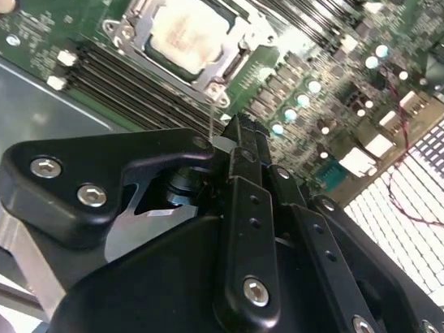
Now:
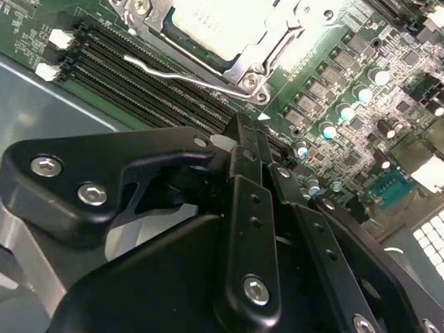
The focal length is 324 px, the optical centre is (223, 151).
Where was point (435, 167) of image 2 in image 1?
[357, 157]
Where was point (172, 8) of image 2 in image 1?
[151, 35]
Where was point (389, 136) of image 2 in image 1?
[324, 131]
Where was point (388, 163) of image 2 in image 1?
[326, 154]
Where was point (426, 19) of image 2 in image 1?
[340, 43]
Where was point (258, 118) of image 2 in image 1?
[221, 118]
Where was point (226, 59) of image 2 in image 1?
[193, 73]
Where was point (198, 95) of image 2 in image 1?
[173, 100]
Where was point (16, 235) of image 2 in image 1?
on the gripper
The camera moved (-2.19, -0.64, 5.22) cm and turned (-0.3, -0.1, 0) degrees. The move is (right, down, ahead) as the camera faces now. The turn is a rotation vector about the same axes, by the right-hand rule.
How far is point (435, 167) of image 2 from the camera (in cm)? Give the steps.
In image 1: (357, 157)
Lens distortion: small
With the camera's turn undone = (357, 157) rotated by (0.3, 0.1, 0) degrees = (358, 155)
Disparity in x = 358 - 435 = -77 px
Pixels from centre = 358 - 223 = 135 px
Depth = (focal length × move right - pixels from centre × move ahead) / disparity = (324 × (-2.19) - 135 × 5.22) / (-77) = (-709.56 - 704.7) / (-77) = -1414.26 / (-77) = 18.4 cm
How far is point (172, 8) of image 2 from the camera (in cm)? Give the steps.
In image 1: (151, 35)
Lens distortion: small
With the camera's turn undone = (151, 35) rotated by (0.3, 0.1, 0) degrees = (151, 33)
Disparity in y = 33 - 8 = 25 px
Pixels from centre = 33 - 151 = -118 px
Depth = (focal length × move down - pixels from centre × move ahead) / disparity = (324 × (-0.64) - (-118) × 5.22) / 25 = (-207.36 - (-615.96)) / 25 = 408.6 / 25 = 16.3 cm
